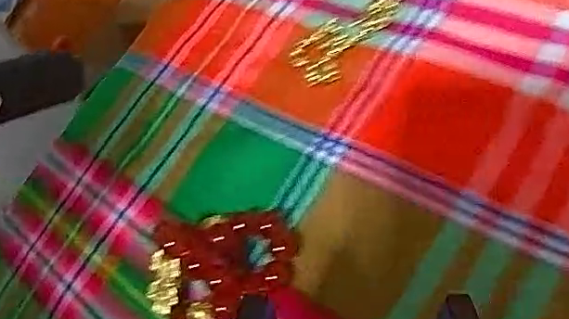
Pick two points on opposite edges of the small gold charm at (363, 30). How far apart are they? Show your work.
True span ≈ 4.8 cm
Edge pixels: (301, 71), (400, 7)
Span in the image = √((400 − 301)² + (71 − 7)²) = 118 px
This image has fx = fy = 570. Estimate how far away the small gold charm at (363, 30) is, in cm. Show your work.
Distance = focal length × true span / span in the image = 570 × 4.8 / 118 = 23.2 cm
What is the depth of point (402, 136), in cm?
19.4
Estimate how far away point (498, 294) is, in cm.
15.7
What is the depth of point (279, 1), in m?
0.25
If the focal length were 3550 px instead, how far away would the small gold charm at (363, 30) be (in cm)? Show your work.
Distance = focal length × true span / span in the image = 3550 × 4.8 / 118 = 144.4 cm
